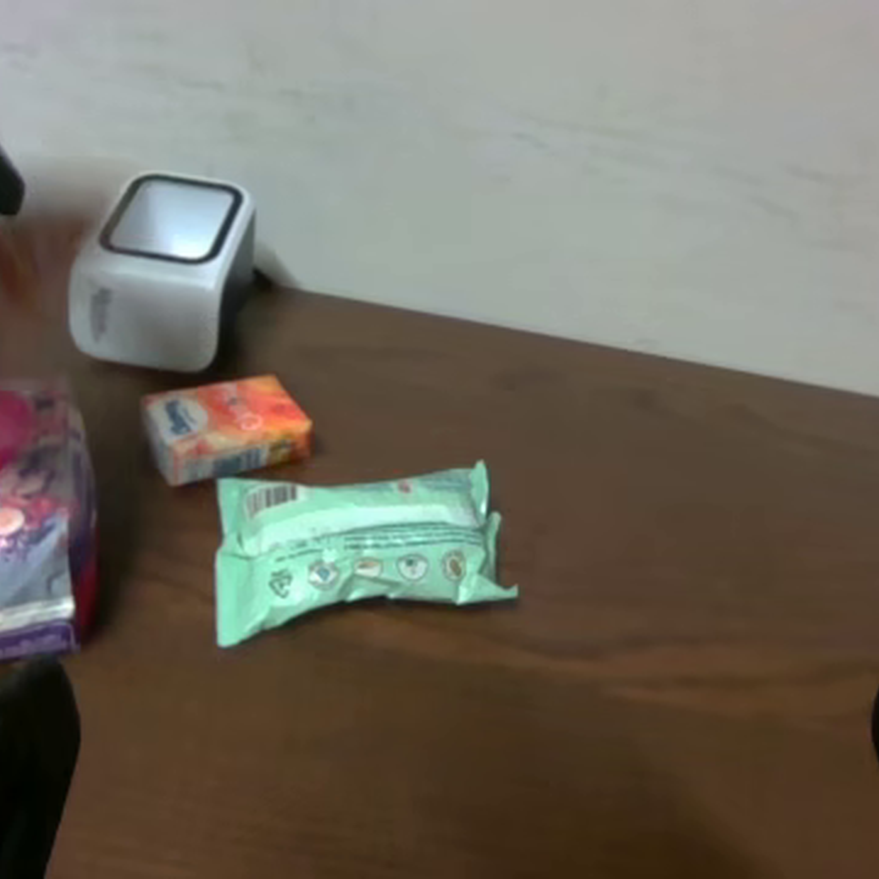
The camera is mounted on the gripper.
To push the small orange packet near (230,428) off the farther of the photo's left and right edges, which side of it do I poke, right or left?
Left.

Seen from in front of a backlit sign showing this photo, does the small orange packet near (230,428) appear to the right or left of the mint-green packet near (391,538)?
Left.

